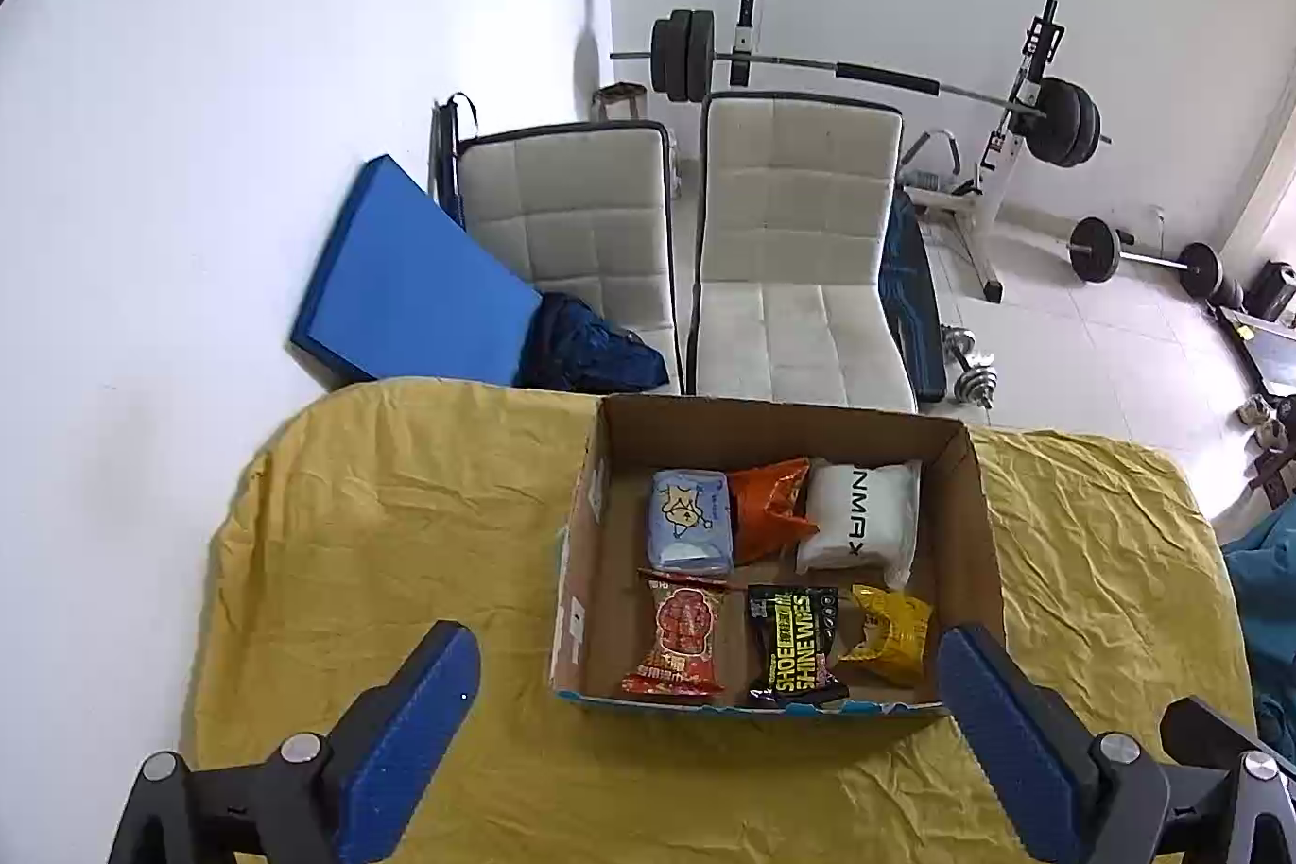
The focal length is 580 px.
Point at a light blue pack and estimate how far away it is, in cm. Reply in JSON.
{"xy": [691, 521], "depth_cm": 48.4}
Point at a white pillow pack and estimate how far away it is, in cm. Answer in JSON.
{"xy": [861, 523], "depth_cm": 46.2}
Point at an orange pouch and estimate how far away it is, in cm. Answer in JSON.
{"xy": [767, 507], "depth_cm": 47.2}
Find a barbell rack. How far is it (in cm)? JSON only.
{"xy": [1034, 119], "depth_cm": 141.3}
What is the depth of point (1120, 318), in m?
1.82
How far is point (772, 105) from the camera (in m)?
0.89
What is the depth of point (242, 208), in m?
0.41
